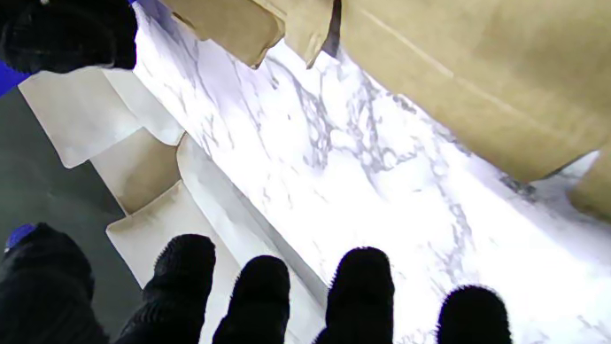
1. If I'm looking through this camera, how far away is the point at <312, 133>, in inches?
Around 11.6 inches
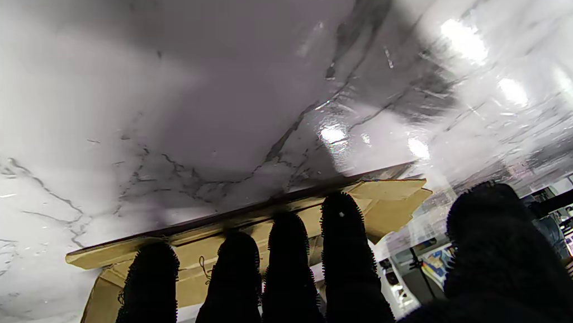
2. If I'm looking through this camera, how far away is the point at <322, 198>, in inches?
Around 6.2 inches
